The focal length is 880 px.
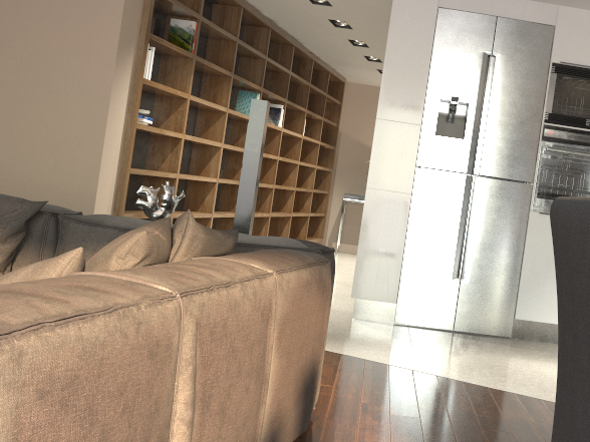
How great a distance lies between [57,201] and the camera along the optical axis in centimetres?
623

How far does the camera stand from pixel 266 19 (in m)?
8.82

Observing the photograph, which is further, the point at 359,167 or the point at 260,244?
the point at 359,167

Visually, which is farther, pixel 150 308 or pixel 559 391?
pixel 150 308

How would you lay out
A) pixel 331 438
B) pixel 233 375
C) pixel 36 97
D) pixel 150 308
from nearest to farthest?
pixel 150 308, pixel 233 375, pixel 331 438, pixel 36 97

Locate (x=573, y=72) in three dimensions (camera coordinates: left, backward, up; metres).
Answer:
(-2.03, -6.26, 1.10)

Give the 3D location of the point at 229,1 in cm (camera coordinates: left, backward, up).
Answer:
(56, -799, 194)

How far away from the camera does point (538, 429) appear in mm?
3769

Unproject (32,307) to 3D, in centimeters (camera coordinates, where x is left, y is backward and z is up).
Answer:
(42, -155, -14)

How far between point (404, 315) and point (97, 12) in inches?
116

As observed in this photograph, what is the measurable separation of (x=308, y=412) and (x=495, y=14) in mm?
4022

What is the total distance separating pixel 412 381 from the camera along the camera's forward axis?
14.8ft

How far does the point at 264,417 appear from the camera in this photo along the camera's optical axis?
269 centimetres

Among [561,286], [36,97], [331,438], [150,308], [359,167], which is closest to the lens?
[561,286]

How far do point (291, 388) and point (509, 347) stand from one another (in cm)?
344

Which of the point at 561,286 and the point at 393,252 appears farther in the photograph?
the point at 393,252

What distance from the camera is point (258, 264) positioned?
2704 millimetres

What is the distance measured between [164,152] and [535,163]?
2.96 meters

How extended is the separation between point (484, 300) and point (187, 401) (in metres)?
4.63

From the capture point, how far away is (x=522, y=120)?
6301 millimetres

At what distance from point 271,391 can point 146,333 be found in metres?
0.96

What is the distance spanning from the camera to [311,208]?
12755 mm

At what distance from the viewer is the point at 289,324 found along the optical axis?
2.78 metres
